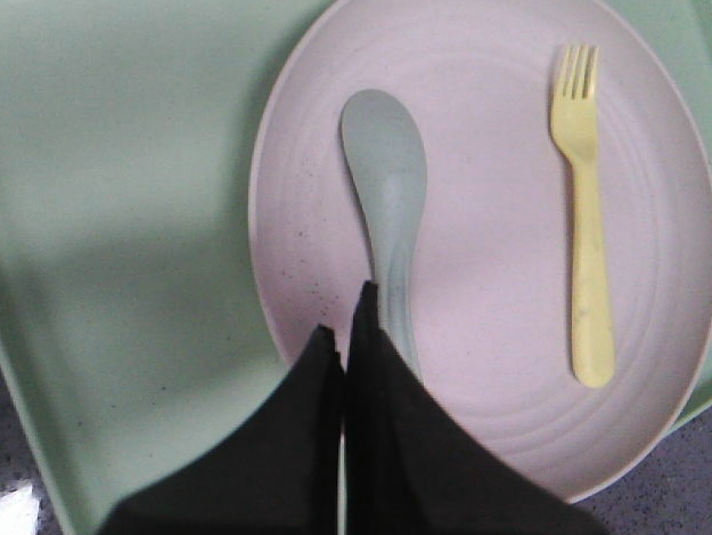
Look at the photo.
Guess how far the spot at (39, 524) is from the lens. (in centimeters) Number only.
18.8
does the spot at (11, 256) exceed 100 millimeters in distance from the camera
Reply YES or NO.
YES
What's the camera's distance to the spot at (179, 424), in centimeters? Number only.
20.4
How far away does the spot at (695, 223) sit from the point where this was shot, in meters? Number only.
0.274
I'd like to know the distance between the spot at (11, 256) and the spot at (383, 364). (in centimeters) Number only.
14.6
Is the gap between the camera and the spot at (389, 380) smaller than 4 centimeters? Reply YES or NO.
NO
